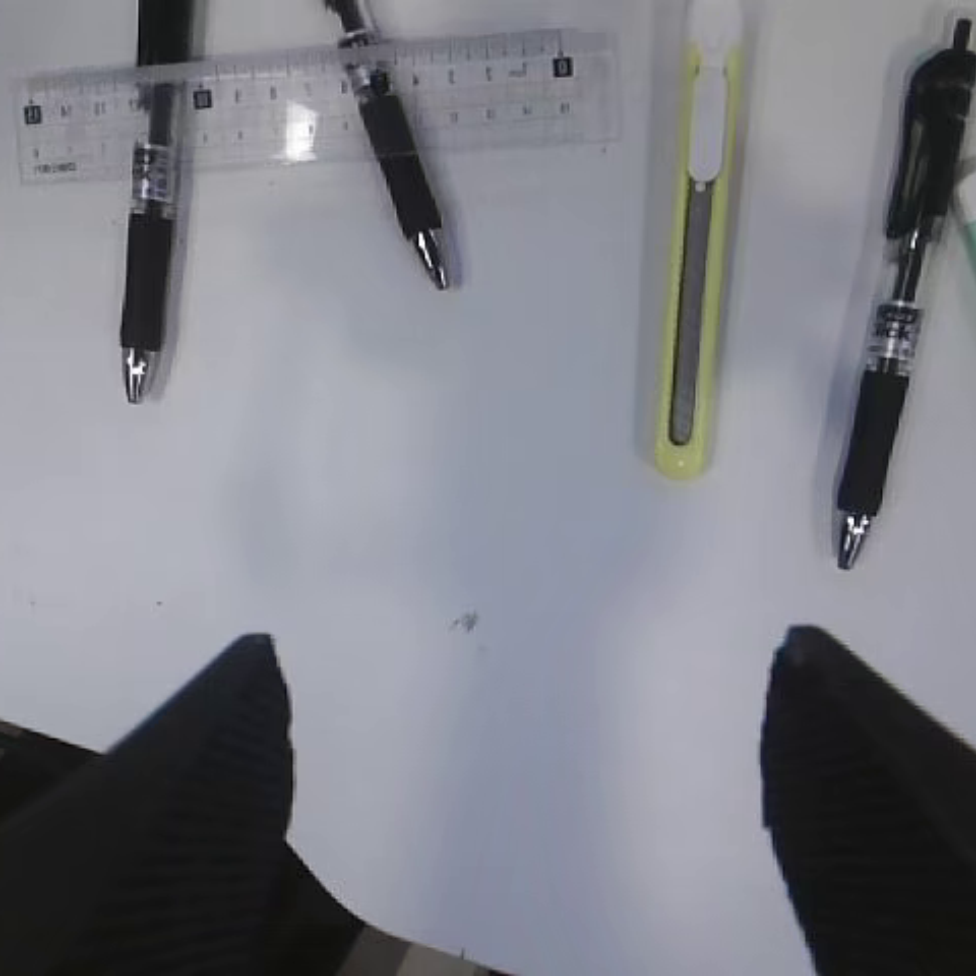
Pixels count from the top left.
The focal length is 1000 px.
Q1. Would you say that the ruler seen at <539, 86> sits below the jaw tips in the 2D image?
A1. no

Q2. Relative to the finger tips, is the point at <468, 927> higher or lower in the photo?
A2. lower

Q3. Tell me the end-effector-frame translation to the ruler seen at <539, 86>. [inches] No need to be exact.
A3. right: 0 in; up: 2 in; forward: 7 in

